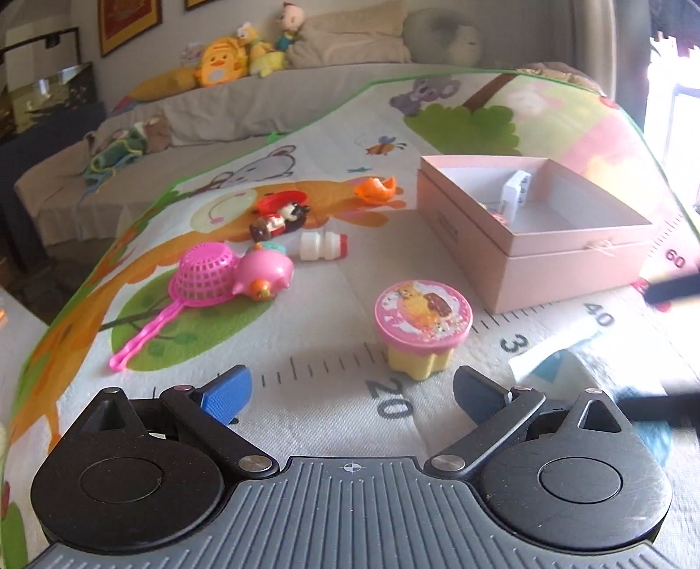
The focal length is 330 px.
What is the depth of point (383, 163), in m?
0.569
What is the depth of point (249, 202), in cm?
43.4
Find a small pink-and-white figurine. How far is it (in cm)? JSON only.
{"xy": [263, 271], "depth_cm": 24.5}
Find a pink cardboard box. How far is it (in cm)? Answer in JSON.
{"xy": [572, 241], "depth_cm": 20.5}
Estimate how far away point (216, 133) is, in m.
1.278
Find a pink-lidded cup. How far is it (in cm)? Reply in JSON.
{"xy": [424, 318], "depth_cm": 17.5}
